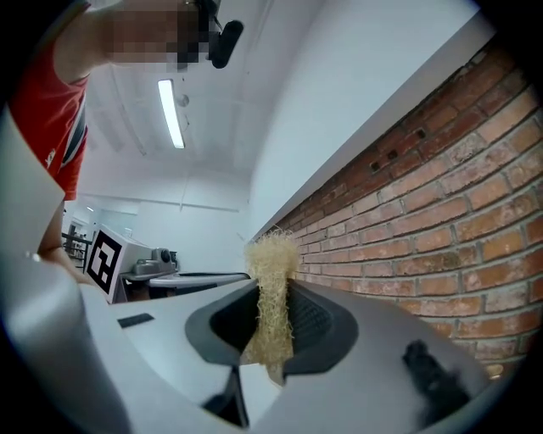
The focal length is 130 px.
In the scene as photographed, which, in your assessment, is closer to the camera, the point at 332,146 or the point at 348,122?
the point at 348,122

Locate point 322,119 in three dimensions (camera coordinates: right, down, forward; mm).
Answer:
(225, -443, 482)

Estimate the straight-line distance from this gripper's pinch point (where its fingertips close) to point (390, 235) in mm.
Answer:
432

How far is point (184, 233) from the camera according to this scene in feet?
7.07

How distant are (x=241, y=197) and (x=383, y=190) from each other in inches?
106.43

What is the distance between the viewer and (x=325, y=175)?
54.3 centimetres

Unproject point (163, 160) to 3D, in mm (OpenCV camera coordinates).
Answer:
(-2687, -1363, 2392)

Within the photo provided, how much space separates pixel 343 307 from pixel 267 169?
1.48 metres

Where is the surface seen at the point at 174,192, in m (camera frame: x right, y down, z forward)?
(-2.118, -0.506, 2.304)

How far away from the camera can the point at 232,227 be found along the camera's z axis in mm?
2518

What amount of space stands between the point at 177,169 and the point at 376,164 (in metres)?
3.46

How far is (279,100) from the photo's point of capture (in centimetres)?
128.9

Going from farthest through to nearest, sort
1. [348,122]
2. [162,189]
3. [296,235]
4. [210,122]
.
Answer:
1. [162,189]
2. [210,122]
3. [296,235]
4. [348,122]

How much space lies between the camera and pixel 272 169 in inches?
47.29

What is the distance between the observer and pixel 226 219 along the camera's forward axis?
2.53 m

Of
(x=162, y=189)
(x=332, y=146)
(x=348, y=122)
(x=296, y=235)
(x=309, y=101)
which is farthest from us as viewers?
(x=162, y=189)

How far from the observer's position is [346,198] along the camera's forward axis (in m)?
0.52

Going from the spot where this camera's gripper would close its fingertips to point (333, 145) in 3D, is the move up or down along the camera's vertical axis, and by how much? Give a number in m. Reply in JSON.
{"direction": "up", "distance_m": 0.322}

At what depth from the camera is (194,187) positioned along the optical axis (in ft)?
8.18

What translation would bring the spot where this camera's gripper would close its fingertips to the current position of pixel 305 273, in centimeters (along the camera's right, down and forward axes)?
(20.6, 30.0, 63.4)

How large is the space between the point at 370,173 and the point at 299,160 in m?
0.38

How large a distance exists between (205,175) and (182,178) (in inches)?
20.72

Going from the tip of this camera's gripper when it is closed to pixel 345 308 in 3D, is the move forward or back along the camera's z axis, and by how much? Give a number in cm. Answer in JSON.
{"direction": "back", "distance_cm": 5.5}

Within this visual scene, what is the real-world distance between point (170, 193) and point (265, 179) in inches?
87.58

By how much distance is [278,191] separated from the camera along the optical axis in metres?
0.96

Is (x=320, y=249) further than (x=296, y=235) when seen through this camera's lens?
No

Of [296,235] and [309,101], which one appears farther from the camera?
[296,235]
